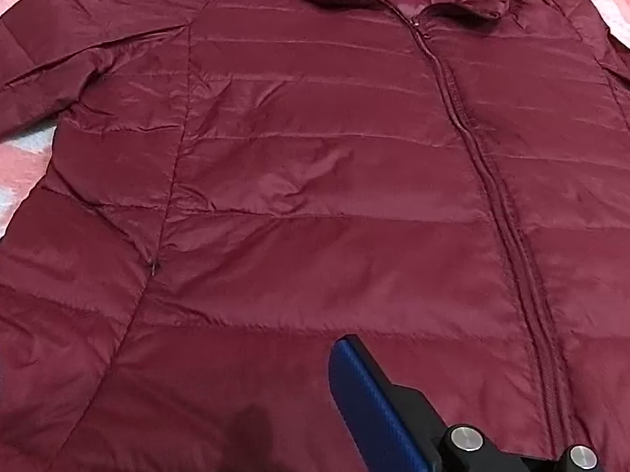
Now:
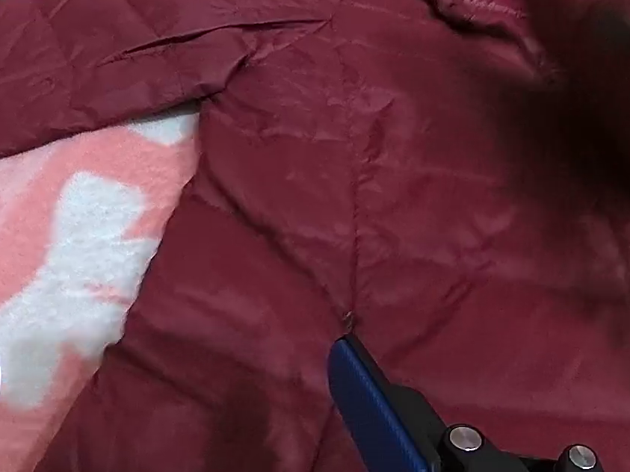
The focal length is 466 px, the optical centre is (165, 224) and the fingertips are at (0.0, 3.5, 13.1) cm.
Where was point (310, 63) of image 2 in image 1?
[158, 65]
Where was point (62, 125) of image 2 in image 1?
out of view
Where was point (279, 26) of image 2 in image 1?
[138, 38]
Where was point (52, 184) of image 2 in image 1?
out of view
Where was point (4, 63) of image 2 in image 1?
out of view
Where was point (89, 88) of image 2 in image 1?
out of view
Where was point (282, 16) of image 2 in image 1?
[141, 30]
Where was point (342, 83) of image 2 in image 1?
[187, 76]
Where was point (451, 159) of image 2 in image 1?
[282, 123]
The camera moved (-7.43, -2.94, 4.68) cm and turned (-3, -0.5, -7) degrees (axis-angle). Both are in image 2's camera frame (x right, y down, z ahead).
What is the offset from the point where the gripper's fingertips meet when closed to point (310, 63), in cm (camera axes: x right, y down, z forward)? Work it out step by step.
Match in image 1: (158, 65)
Lens distortion: too large to triangulate
Estimated depth ~ 26.2 cm
Right of the camera ~ 8.9 cm
Down from the camera ~ -9.8 cm
From the fingertips = (right, down, depth) - fingertips = (8.9, -9.8, 26.2) - (0.0, 3.5, 13.1) = (8.9, -13.3, 13.1) cm
Between the fingers? no
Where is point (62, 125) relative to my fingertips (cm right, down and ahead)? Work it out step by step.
Match in image 1: out of view, so can't triangulate
Estimated depth ~ 24.3 cm
Right of the camera ~ -5.5 cm
Down from the camera ~ -5.3 cm
From the fingertips = (right, down, depth) - fingertips = (-5.5, -5.3, 24.3) - (0.0, 3.5, 13.1) = (-5.5, -8.8, 11.2) cm
Between the fingers? no
